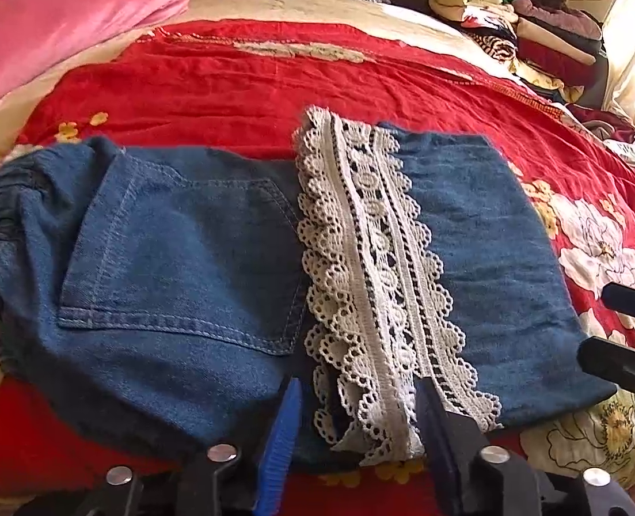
**Compute the depth of the folded blue denim pants near (177,277) in camera coordinates. Give it in cm.**
Roughly 13.4cm from the viewpoint.

**Depth estimate for the red flowered bedspread near (258,82), please. Give it in cm.**
I'd estimate 32.1cm.

**In three-dimensional space, how far apart are the red flowered bedspread near (258,82) and the folded blue denim pants near (177,277), in cm?**
roughly 26.2cm

**In this picture, how far from the camera is the point at (101,240), in cm?**
About 12.3cm.

